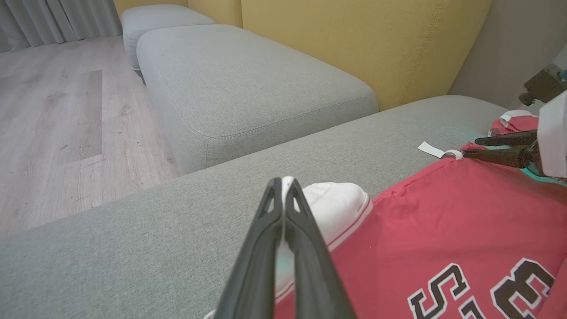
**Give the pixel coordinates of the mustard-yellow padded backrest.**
(354, 44)

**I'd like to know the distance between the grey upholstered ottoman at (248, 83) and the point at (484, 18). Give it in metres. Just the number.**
0.721

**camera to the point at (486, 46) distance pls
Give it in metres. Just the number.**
0.643

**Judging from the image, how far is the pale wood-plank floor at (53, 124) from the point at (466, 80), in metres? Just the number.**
1.819

